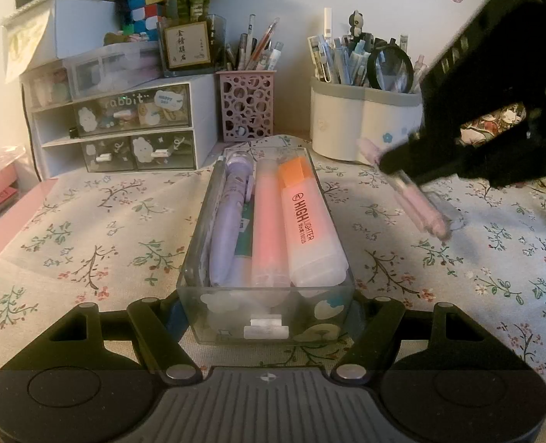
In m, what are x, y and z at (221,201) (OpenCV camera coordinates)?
(-0.028, -0.011, 0.154)

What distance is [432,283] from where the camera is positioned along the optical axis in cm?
16.0

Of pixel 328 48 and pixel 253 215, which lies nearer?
pixel 253 215

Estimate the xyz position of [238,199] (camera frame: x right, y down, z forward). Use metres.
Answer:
(-0.019, -0.012, 0.159)

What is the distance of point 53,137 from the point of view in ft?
0.883

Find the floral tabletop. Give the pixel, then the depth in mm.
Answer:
(95,238), 191 mm

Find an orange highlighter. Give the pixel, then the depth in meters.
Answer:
(309, 226), 0.134 meters

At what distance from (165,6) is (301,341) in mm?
393

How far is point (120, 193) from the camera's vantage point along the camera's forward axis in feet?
0.805

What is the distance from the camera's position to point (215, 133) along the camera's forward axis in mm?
347

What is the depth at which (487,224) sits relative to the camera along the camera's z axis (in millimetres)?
214

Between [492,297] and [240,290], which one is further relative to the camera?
[492,297]

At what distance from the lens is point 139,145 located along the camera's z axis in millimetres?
274

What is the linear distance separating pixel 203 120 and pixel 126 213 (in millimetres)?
135

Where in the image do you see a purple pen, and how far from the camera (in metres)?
(226, 222), 0.139 metres

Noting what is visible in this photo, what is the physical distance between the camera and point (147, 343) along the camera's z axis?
6.7 cm

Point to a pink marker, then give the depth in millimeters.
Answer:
(267,226), 142 millimeters

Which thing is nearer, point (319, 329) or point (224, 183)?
point (319, 329)

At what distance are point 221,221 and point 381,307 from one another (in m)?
0.084

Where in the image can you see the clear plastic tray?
(269,307)

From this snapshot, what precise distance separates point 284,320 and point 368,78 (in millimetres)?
252

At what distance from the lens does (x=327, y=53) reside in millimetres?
254
